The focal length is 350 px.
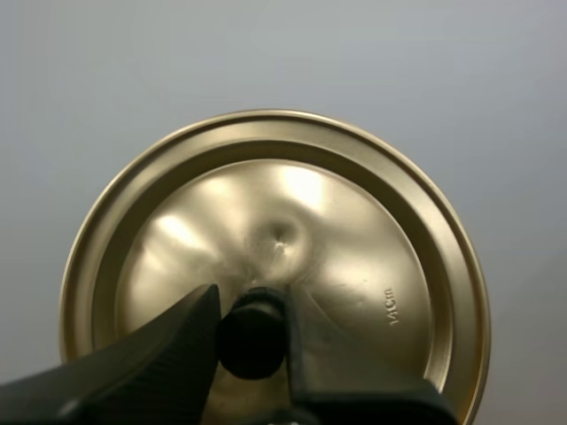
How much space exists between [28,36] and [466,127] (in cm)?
50.8

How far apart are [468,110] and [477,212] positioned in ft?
0.40

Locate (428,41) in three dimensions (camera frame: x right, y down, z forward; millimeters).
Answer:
(160, -198, 395)

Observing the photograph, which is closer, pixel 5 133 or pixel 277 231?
pixel 277 231

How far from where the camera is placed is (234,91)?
0.40m

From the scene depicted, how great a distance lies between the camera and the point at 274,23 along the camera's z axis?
391mm

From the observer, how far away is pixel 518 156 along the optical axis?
408mm

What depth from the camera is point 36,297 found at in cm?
43.9

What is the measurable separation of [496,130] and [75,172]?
50.6 cm

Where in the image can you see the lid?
(354,204)

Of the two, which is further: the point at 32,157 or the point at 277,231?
the point at 32,157

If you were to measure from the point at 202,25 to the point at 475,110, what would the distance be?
13.08 inches

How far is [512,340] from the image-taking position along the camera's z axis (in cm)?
44.8

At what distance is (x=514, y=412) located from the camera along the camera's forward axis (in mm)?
472

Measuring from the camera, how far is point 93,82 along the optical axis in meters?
0.39

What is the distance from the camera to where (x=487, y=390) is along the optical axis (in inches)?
18.08

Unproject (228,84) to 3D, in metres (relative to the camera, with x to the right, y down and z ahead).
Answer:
(-0.072, -0.149, 0.403)
